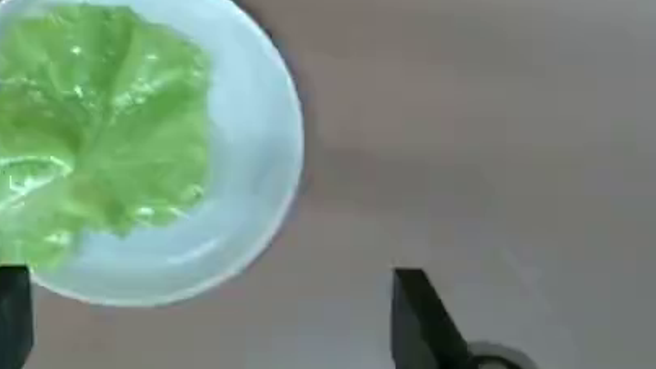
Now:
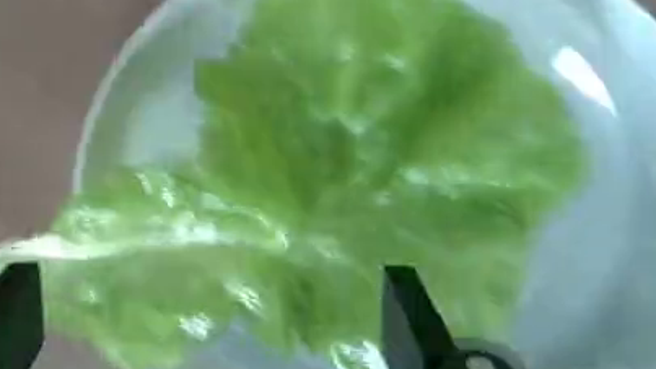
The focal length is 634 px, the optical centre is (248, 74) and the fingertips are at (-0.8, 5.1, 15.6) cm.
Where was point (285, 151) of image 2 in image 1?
[44, 120]
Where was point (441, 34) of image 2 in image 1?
[91, 25]
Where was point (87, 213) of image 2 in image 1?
out of view
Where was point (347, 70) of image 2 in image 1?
[51, 66]
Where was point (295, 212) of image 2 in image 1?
[65, 148]
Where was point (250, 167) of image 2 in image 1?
[19, 137]
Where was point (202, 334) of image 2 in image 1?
[65, 241]
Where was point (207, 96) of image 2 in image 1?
out of view
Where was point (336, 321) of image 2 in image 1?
[133, 199]
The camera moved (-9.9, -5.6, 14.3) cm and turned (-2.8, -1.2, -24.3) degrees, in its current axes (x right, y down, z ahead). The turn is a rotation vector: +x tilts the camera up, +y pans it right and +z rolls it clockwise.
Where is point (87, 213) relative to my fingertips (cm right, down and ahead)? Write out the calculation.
Match in image 1: out of view, so can't triangulate
Estimated depth: about 18.3 cm
Right of the camera = (x - centre x) * depth / focal length = (87 - 248) * 18.3 / 634 = -4.6 cm
Down from the camera = (y - centre y) * depth / focal length = (213 - 74) * 18.3 / 634 = 4.0 cm
From the fingertips = (right, down, depth) - fingertips = (-4.6, 4.0, 18.3) - (-0.8, 5.1, 15.6) = (-3.8, -1.1, 2.7) cm
Would closing now pinch that exact spot? no
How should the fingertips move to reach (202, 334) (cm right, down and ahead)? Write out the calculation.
Match in image 1: (65, 241)
Lens distortion: small
With the camera's turn undone = (65, 241) rotated by (2.8, 1.2, 24.3) degrees = (35, 123)
Parallax in y = 123 - 334 = -211 px
Pixels from centre = 123 - 74 = 49 px
Depth = (focal length * move down - pixels from centre * move ahead) / parallax = (634 * (-5.6) - 49 * 14.3) / (-211) = (-3550.4 - 700.7) / (-211) = -4251.1 / (-211) = 20.1 cm
Right of the camera = (x - centre x) * depth / focal length = (202 - 248) * 20.1 / 634 = -1.5 cm
Down from the camera = (y - centre y) * depth / focal length = (334 - 74) * 20.1 / 634 = 8.2 cm
From the fingertips = (right, down, depth) - fingertips = (-1.5, 8.2, 20.1) - (-0.8, 5.1, 15.6) = (-0.7, 3.1, 4.5) cm
Would closing now pinch that exact spot? no
